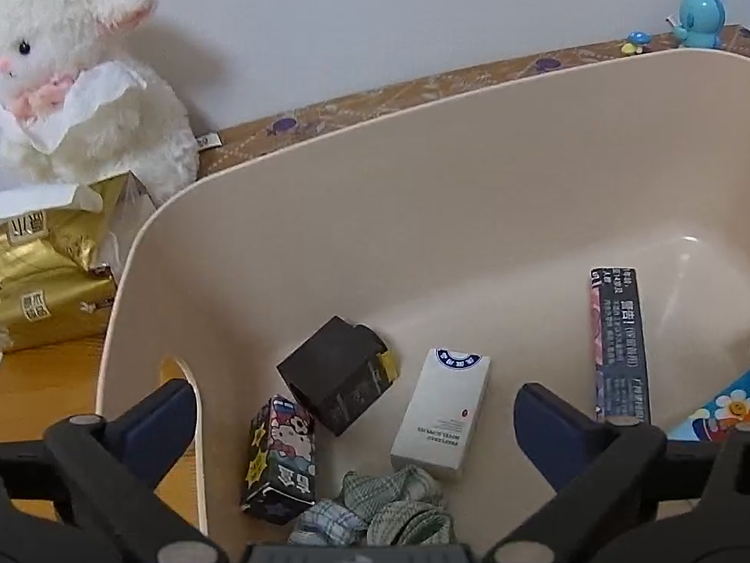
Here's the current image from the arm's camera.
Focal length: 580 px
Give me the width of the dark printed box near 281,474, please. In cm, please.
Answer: Something like 2.8 cm.
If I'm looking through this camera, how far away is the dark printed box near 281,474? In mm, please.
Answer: Depth: 219 mm.
